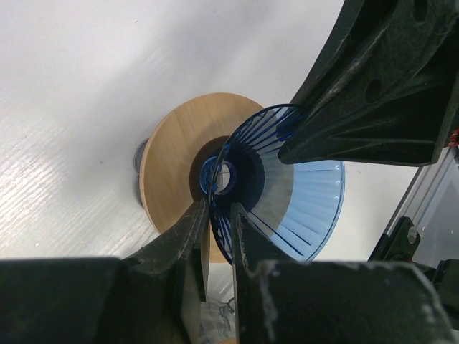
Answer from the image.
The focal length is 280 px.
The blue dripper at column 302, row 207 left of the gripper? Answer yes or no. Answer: No
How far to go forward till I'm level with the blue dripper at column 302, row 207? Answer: Approx. 2.0 cm
